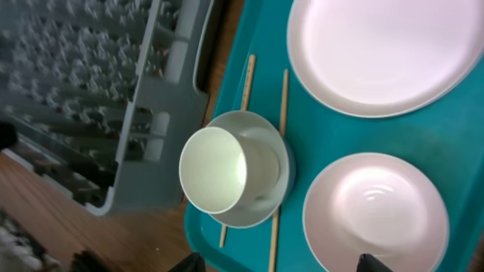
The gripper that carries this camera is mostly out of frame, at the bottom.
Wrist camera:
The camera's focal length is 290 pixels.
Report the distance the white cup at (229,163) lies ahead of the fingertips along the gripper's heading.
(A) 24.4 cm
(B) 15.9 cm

(B) 15.9 cm

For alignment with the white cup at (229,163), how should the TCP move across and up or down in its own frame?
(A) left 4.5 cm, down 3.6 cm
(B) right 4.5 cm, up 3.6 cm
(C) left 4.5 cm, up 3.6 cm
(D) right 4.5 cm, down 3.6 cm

(A) left 4.5 cm, down 3.6 cm

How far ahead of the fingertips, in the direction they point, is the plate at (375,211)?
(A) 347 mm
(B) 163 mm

(B) 163 mm

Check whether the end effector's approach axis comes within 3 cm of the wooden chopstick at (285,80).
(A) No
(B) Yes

(B) Yes

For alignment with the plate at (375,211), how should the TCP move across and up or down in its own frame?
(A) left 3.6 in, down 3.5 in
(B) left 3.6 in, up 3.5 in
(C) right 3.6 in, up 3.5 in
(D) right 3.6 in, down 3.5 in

(D) right 3.6 in, down 3.5 in

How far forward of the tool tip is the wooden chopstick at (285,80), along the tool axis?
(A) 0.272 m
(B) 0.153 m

(A) 0.272 m

